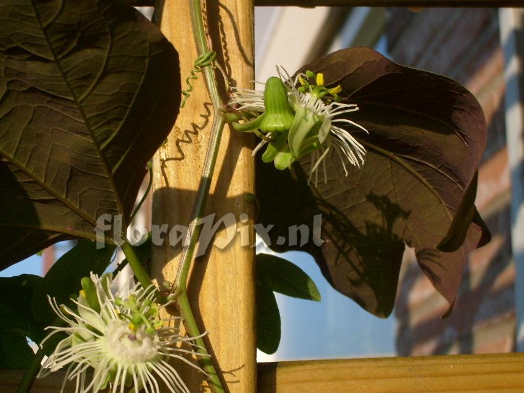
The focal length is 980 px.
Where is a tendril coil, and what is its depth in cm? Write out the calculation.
Location: (197, 69)
Opposite edges: (180, 107), (210, 51)
Size in the image = √((210 - 180)² + (107 - 51)²) = 64 px
True size ≈ 1.7 cm
Depth = focal length × true size / size in the image = 980 × 1.7 / 64 = 26.0 cm
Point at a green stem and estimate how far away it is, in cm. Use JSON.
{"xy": [215, 382], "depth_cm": 24.8}
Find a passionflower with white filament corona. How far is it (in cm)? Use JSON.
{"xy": [118, 346], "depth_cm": 23.6}
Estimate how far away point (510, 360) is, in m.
0.27
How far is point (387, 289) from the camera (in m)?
0.31
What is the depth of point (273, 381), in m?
0.26
